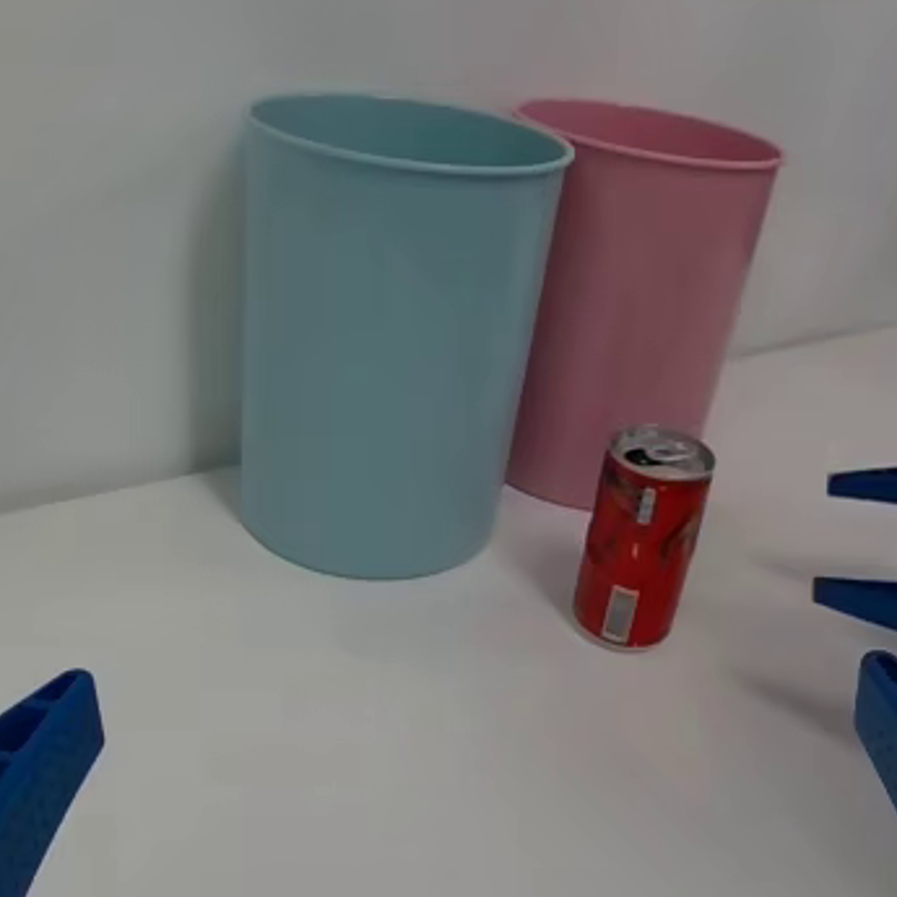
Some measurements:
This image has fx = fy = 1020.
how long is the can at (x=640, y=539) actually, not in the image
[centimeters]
10.7 cm
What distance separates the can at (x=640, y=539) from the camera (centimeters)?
47.3 cm
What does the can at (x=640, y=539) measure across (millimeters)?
50 mm
